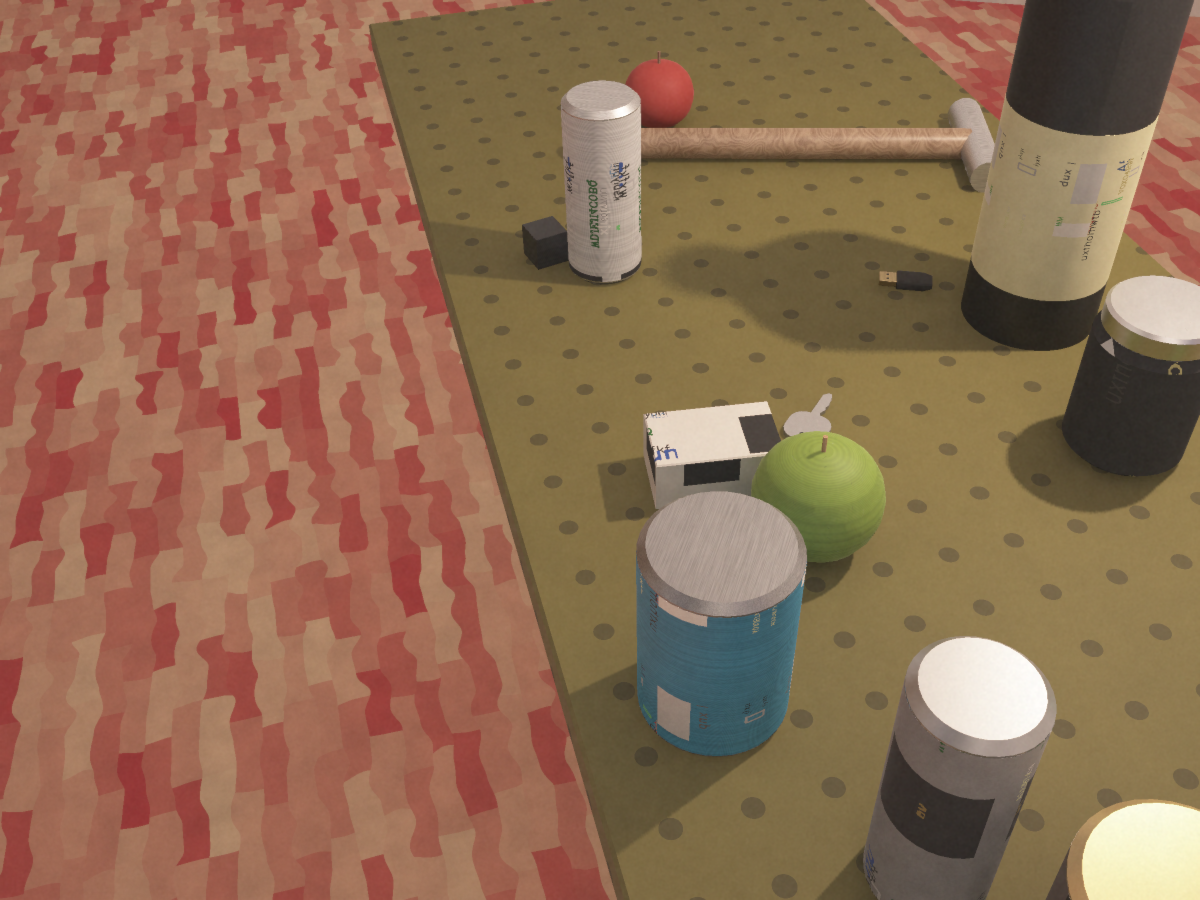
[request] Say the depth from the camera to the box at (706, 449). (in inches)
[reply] 26.5 in
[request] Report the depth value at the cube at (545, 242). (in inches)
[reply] 34.0 in
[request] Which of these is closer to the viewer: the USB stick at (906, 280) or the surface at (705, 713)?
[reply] the surface at (705, 713)
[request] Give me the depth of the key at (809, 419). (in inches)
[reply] 29.0 in
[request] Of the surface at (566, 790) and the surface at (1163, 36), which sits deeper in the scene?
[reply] the surface at (566, 790)
